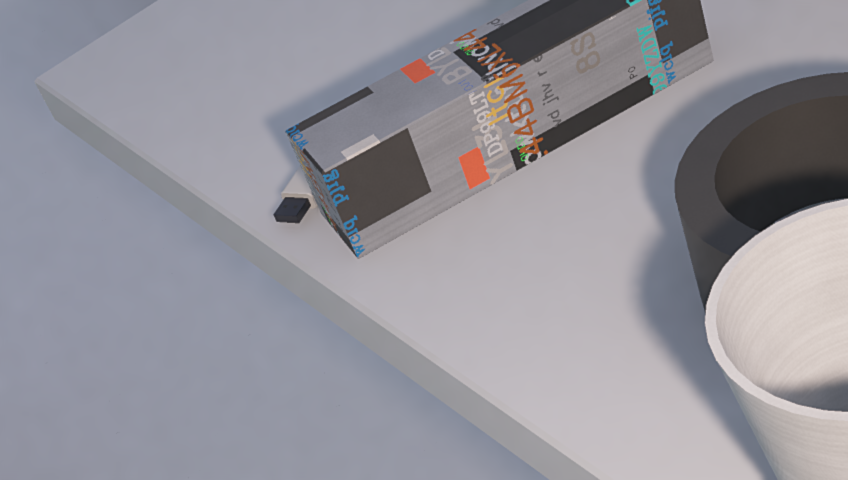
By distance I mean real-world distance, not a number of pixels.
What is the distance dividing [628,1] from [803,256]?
208 millimetres

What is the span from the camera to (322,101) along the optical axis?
2.504ft

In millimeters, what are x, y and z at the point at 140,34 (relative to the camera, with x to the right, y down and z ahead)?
(-152, -110, 867)

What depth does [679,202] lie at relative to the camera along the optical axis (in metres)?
0.557

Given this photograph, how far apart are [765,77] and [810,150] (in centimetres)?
9.1

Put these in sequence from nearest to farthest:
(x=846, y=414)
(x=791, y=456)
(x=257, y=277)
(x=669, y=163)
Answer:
(x=846, y=414)
(x=791, y=456)
(x=669, y=163)
(x=257, y=277)

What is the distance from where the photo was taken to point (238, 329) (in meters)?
1.754

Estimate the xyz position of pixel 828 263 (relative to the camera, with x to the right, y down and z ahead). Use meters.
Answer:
(0.122, 0.007, 0.487)

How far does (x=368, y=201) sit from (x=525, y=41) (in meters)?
0.093

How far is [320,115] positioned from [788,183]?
0.192m

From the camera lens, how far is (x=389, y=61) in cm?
77.3

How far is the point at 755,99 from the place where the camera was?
0.588m

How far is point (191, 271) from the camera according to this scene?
1860 millimetres

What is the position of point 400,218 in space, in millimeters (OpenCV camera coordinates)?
(-10, -9, 663)

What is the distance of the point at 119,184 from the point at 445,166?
56.68 inches

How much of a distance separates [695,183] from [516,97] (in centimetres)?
11.8

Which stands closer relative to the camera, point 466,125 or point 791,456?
point 791,456

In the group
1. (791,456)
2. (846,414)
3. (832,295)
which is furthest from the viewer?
(832,295)

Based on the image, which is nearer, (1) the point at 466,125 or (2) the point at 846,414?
(2) the point at 846,414

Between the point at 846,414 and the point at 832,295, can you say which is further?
the point at 832,295

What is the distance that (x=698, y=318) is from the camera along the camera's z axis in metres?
0.581

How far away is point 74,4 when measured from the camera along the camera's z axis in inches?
97.00

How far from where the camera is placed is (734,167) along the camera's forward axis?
0.579m
